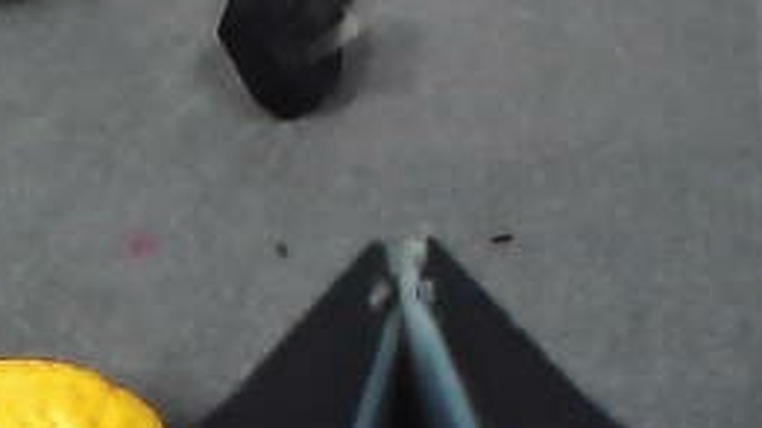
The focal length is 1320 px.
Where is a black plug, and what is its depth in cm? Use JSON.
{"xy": [285, 30], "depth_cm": 34.6}
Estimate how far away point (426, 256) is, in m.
0.124
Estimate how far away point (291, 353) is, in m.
0.103
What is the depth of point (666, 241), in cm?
29.6
